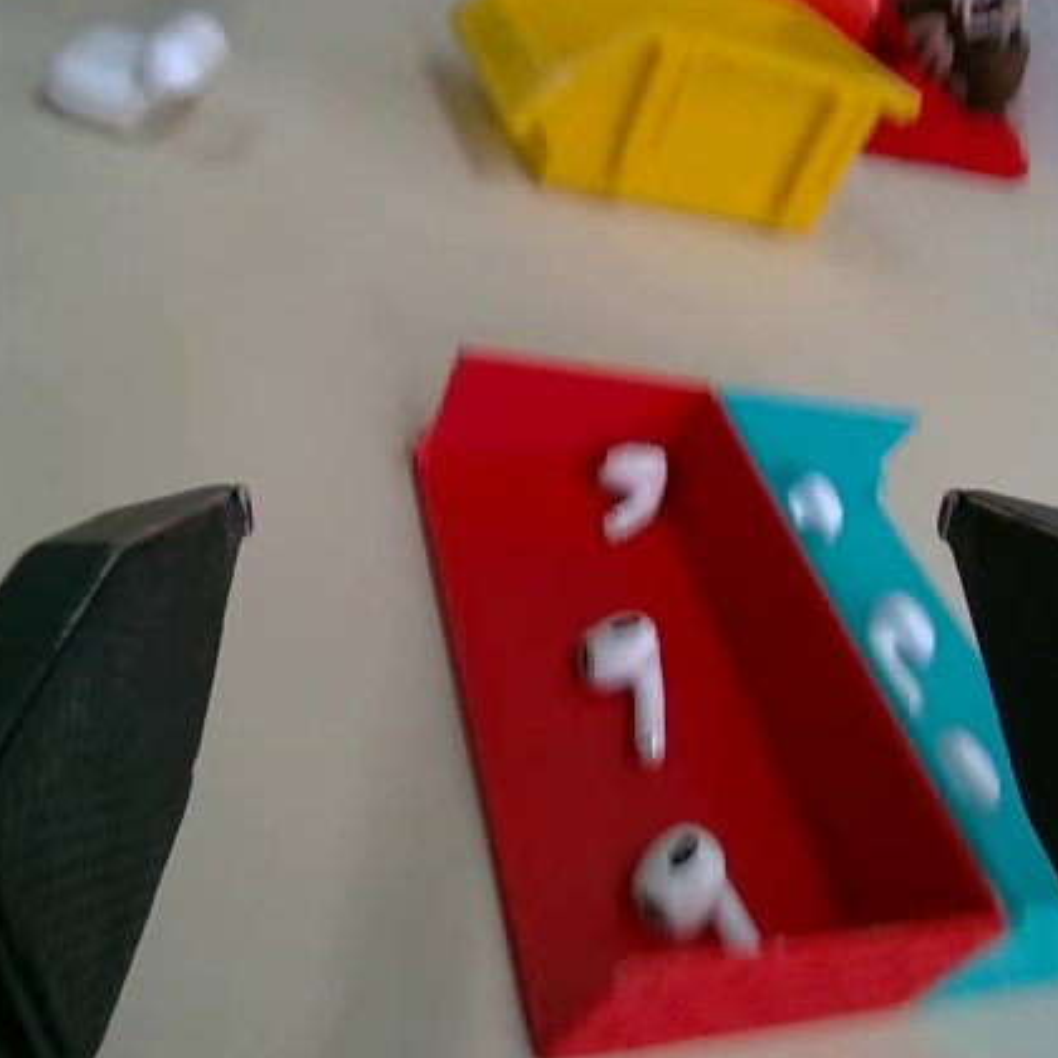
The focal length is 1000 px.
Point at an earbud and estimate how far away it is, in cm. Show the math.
Position in the image: (683, 893)
Endpoints: (645, 919), (729, 883)
Size in pixels = sqrt((729 - 645)^2 + (919 - 883)^2) = 91 px
True size ≈ 1.9 cm
Depth = focal length * true size / size in pixels = 1000 * 1.9 / 91 = 20.9 cm
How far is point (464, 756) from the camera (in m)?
0.212
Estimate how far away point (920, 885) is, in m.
0.202
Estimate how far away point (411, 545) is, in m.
0.255
